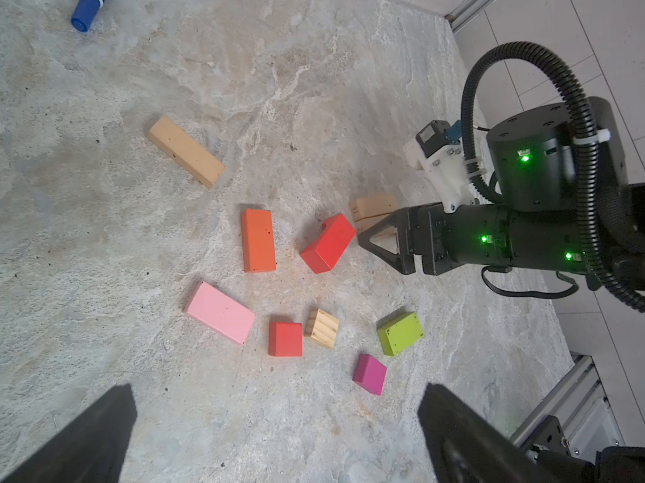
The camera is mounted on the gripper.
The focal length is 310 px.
Query: Should you shift left or right to be lined up with the pink bar at (211,307)?
Result: left
Query: How far ahead, along the approach direction, is the pink bar at (211,307) from the gripper fingers? I need it in centimetres.
Result: 15.7 cm
